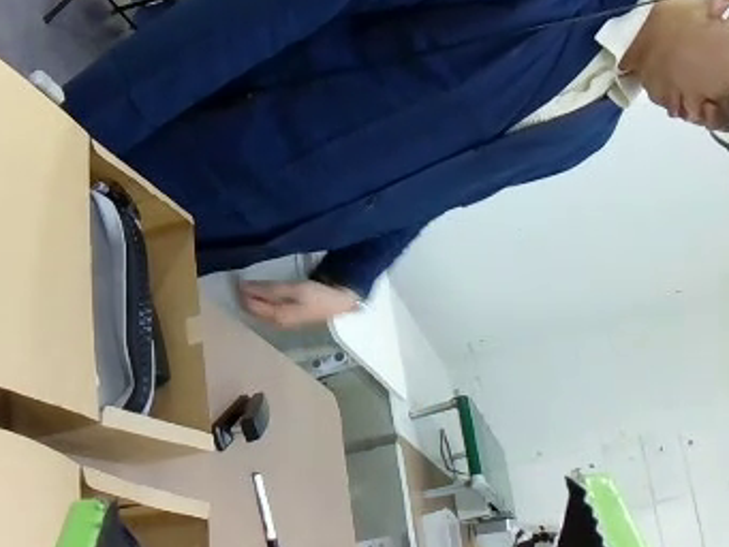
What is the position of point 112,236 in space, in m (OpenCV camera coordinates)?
(-0.205, -0.032, 0.610)

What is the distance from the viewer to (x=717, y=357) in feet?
11.835

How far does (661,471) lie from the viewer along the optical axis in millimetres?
3387

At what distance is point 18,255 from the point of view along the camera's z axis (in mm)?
478

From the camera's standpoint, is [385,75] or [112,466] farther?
[385,75]

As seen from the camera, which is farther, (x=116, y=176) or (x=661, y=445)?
(x=661, y=445)

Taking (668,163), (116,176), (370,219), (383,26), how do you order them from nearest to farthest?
(116,176), (383,26), (370,219), (668,163)

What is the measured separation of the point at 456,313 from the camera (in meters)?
3.837

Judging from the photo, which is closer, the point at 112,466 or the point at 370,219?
the point at 112,466

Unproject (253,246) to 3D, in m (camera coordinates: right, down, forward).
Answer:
(-0.139, -0.034, 0.968)

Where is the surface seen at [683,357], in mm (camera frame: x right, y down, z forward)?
(1600, 407, 3654)

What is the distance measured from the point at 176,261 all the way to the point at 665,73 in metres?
0.557

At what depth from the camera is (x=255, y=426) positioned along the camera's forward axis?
89.9 centimetres

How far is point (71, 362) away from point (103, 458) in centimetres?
18.2

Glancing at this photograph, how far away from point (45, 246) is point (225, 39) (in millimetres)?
318

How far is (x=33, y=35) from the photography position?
2007 mm

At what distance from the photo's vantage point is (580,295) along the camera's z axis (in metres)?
3.782

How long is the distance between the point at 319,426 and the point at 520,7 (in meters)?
0.745

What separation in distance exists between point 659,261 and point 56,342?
11.572ft

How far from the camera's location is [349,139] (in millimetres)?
831

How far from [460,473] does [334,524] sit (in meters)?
1.247

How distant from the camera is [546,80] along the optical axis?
80.4 cm

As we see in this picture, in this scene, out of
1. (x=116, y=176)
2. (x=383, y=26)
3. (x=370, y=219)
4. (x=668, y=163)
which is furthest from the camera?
(x=668, y=163)
